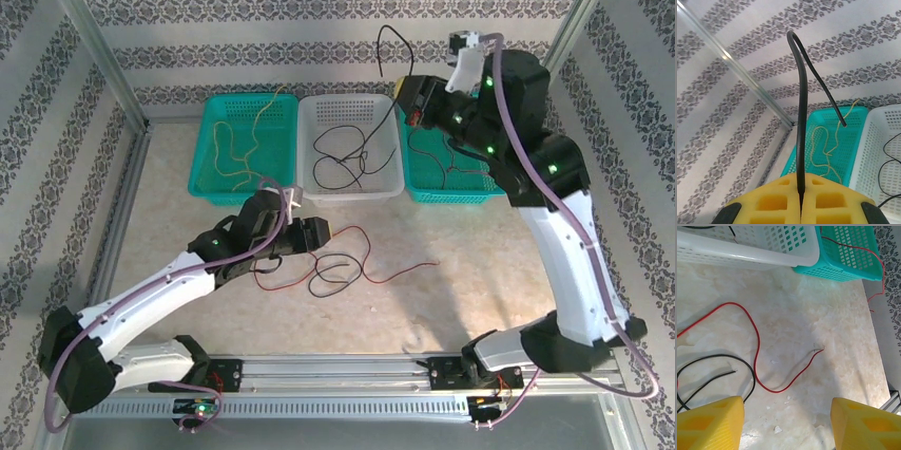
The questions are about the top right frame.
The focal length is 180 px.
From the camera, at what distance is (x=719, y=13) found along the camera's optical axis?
67.2cm

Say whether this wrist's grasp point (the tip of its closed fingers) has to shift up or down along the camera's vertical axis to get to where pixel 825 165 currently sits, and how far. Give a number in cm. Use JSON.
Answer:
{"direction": "down", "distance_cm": 16.3}

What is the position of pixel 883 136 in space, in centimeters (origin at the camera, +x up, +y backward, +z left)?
(-8.3, -61.8, -32.6)

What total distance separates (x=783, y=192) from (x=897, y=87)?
0.638m

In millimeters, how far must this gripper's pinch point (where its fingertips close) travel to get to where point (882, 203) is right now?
530

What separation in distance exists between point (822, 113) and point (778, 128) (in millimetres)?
327

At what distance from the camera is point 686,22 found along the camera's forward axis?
729 mm

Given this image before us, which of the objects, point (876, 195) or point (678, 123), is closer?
point (876, 195)

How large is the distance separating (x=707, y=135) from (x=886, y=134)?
0.692 metres

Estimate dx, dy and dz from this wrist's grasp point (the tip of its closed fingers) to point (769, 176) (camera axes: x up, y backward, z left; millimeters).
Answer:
(-270, -777, 96)

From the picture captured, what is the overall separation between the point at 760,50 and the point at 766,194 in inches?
28.48

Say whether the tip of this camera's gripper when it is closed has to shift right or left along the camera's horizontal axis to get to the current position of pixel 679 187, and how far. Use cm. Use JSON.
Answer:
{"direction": "left", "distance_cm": 40.8}

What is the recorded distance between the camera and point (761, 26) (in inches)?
25.11

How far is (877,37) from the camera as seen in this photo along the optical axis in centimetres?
49.1

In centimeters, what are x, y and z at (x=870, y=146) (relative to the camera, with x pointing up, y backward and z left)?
(-10.9, -57.1, -26.0)

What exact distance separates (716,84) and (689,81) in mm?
106

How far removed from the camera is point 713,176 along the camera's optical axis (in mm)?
773

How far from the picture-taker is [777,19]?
58.9cm

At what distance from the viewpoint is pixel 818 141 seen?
0.797 metres

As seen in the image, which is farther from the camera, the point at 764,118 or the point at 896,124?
the point at 764,118

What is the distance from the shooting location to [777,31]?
62.6 centimetres

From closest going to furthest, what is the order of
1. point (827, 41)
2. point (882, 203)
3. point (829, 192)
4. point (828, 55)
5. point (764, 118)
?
point (829, 192) < point (882, 203) < point (827, 41) < point (828, 55) < point (764, 118)

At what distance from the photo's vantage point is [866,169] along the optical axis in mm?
536

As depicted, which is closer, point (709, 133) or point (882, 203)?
point (882, 203)

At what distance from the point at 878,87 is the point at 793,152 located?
393mm

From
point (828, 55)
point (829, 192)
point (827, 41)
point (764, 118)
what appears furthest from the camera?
point (764, 118)

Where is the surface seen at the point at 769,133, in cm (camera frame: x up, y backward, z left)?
(-11.4, -99.0, 10.3)
